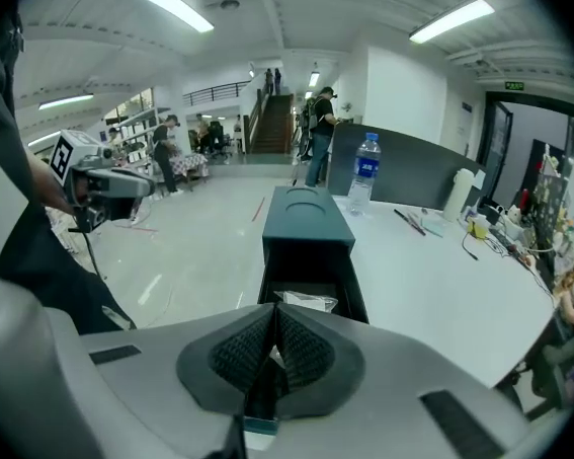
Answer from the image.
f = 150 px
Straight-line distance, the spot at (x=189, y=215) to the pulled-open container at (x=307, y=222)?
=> 1979 mm
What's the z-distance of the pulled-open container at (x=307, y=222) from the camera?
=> 270 mm
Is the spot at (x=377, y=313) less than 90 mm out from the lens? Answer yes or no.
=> No
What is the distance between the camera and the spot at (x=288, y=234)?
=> 238 mm
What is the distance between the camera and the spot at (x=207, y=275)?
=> 1096 mm
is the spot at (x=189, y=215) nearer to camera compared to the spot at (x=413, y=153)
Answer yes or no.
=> No
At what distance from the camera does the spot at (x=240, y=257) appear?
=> 1292 mm
